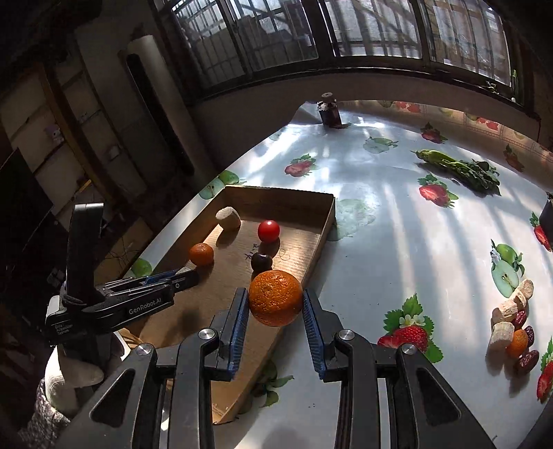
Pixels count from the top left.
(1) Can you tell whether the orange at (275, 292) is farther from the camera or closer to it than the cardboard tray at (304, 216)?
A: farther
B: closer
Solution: B
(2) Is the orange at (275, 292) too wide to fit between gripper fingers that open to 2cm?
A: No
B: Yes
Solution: B
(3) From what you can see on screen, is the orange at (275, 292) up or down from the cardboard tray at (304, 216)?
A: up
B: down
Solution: B
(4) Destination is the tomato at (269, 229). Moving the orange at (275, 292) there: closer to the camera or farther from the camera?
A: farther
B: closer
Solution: A
